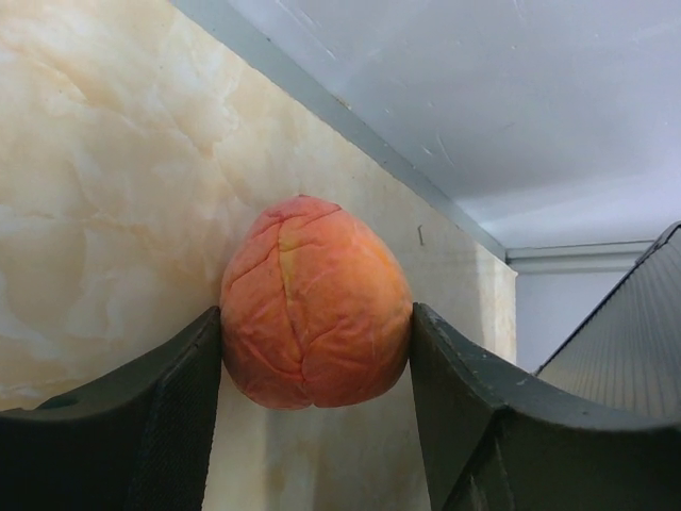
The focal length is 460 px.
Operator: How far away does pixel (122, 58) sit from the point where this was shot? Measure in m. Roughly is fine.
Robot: 0.13 metres
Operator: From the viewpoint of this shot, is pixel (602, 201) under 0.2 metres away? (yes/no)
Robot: no
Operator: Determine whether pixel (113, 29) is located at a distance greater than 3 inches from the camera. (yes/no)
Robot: yes
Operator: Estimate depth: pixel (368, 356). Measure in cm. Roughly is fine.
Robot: 12 centimetres
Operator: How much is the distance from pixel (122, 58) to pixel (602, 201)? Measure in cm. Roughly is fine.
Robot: 43 centimetres
